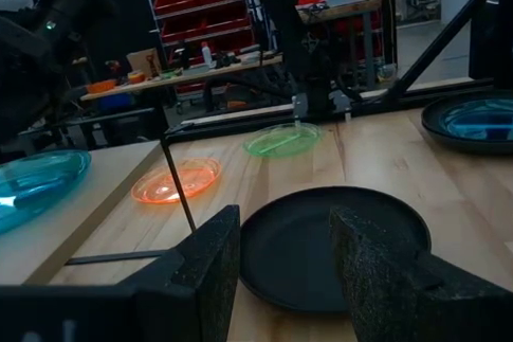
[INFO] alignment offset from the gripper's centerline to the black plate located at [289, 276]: Right 19 mm / down 163 mm.
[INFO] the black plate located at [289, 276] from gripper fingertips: 245 mm.
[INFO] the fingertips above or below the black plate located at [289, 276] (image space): Above.
